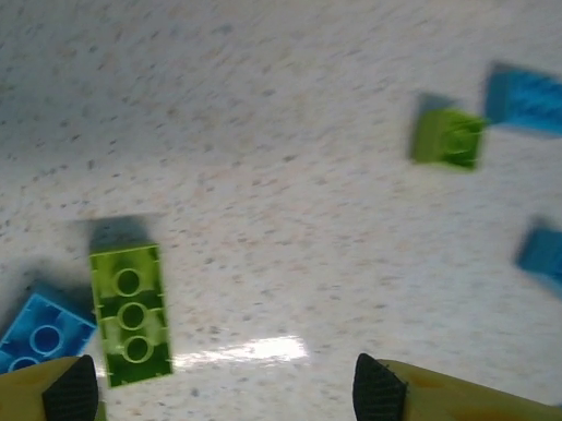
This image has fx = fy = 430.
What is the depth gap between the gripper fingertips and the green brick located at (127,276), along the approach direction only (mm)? 95 millimeters.
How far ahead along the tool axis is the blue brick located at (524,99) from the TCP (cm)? 20.1 centimeters.
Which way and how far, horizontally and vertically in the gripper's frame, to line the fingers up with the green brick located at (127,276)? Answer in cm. Left: 4.6 centimeters, down: 3.7 centimeters.
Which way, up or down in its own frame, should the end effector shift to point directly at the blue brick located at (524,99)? Up.
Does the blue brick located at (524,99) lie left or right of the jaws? Right.
